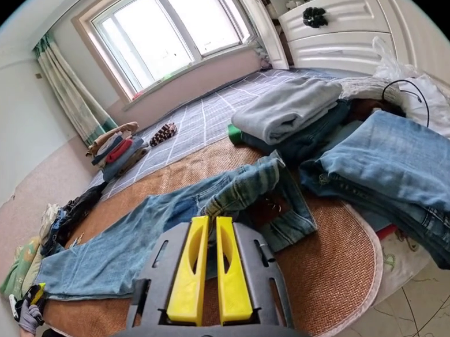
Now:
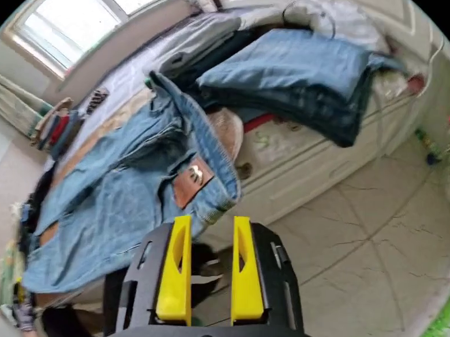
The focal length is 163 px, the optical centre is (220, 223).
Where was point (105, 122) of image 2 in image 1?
[172, 164]
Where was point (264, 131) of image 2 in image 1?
[389, 248]
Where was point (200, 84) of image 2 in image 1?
[329, 168]
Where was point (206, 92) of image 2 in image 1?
[326, 177]
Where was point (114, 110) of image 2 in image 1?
[184, 154]
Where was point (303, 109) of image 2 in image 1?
[428, 230]
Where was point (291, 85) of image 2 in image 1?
[430, 204]
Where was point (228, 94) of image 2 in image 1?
[357, 190]
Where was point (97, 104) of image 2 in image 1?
[163, 139]
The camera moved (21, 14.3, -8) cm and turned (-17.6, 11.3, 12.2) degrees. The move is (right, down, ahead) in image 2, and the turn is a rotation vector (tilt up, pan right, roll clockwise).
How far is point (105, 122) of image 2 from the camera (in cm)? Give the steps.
Same point in image 1: (172, 164)
Lens distortion: too large to triangulate
Estimated depth ≈ 81.2 cm
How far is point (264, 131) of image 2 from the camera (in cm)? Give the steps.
Same point in image 1: (389, 248)
Lens distortion: too large to triangulate
Estimated depth ≈ 39.2 cm
